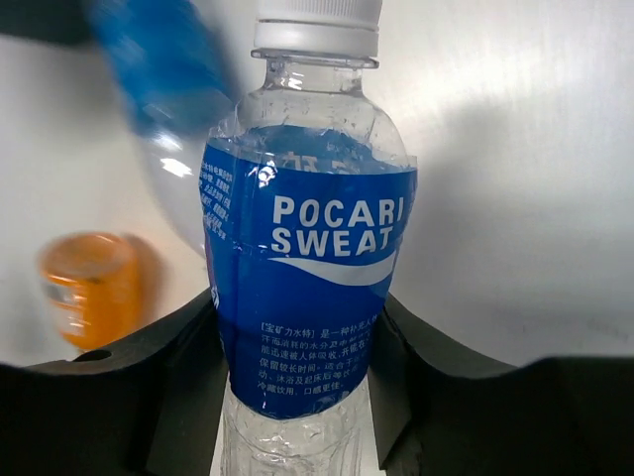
Question for the scene: gripper goes 8.1 inches ahead in its facing direction — is the orange bottle located at x=89, y=270 still beyond it? Yes or no? no
What side-to-side motion aligns the claw with the orange bottle located at x=89, y=270? 6.5 inches left
